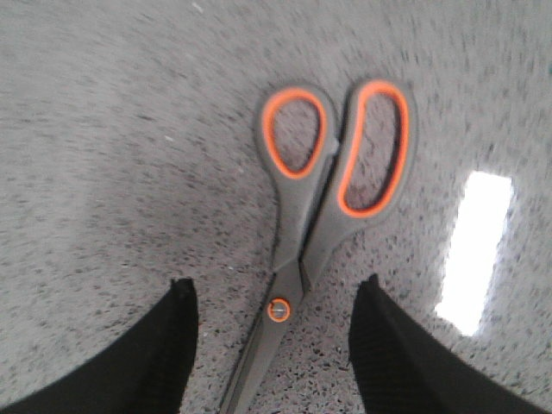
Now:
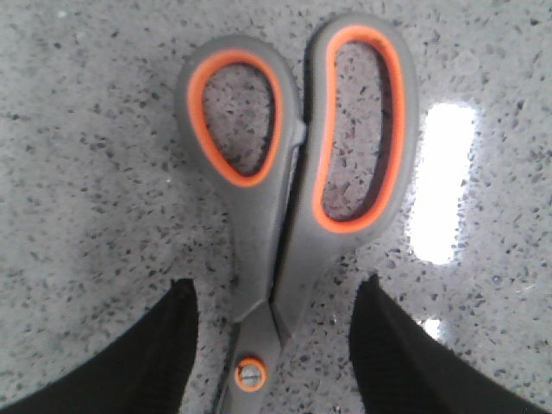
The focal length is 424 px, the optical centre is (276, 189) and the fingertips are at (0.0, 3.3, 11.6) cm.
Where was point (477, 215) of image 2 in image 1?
[454, 217]
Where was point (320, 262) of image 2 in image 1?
[338, 235]
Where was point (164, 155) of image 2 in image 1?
[240, 154]
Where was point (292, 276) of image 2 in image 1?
[317, 243]
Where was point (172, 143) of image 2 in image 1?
[247, 147]
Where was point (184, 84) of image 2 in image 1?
[262, 108]
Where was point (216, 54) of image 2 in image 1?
[285, 91]
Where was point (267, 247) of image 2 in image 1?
[302, 222]
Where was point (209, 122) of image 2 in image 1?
[274, 135]
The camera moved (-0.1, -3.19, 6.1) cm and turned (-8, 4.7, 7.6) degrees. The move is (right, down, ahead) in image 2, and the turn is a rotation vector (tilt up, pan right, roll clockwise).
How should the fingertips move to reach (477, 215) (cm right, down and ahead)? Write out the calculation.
Same point in image 1: (454, 217)
Lens distortion: small
With the camera's turn undone = (454, 217) rotated by (8, -4.7, -7.6) degrees = (413, 137)
Shift in y = 137 - 215 = -78 px
Pixels from centre = 137 - 189 = -52 px
Depth = (focal length * move down - pixels from centre * move ahead) / shift = (424 * (-3.19) - (-52) * 6.1) / (-78) = (-1352.56 - (-317.2)) / (-78) = -1035.36 / (-78) = 13.3 cm
Right of the camera = (x - centre x) * depth / focal length = (477 - 276) * 13.3 / 424 = 6.3 cm
Down from the camera = (y - centre y) * depth / focal length = (215 - 189) * 13.3 / 424 = 0.8 cm
Offset = (right, down, depth) - fingertips = (6.3, 0.8, 13.3) - (0.0, 3.3, 11.6) = (6.3, -2.5, 1.7) cm
Between the fingers? no
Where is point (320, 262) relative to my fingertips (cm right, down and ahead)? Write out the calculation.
Same point in image 1: (338, 235)
Lens distortion: small
With the camera's turn undone = (338, 235) rotated by (8, -4.7, -7.6) degrees = (304, 169)
Shift in y = 169 - 262 = -93 px
Pixels from centre = 169 - 189 = -20 px
Depth = (focal length * move down - pixels from centre * move ahead) / shift = (424 * (-3.19) - (-20) * 6.1) / (-93) = (-1352.56 - (-122)) / (-93) = -1230.56 / (-93) = 13.2 cm
Right of the camera = (x - centre x) * depth / focal length = (320 - 276) * 13.2 / 424 = 1.4 cm
Down from the camera = (y - centre y) * depth / focal length = (262 - 189) * 13.2 / 424 = 2.3 cm
Offset = (right, down, depth) - fingertips = (1.4, 2.3, 13.2) - (0.0, 3.3, 11.6) = (1.4, -1.0, 1.6) cm
Between the fingers? no
